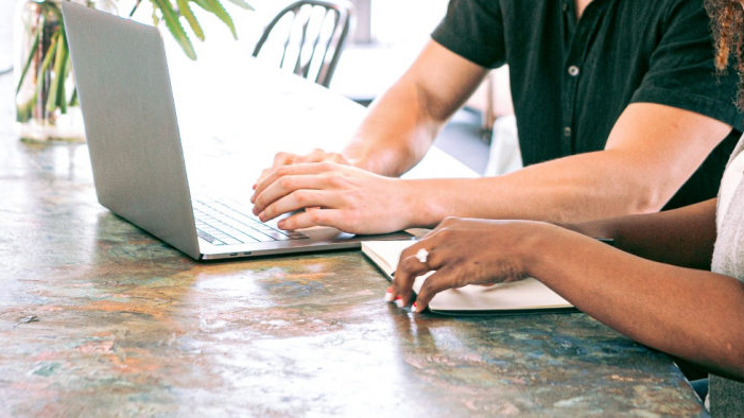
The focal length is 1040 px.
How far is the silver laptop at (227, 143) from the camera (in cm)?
110.1
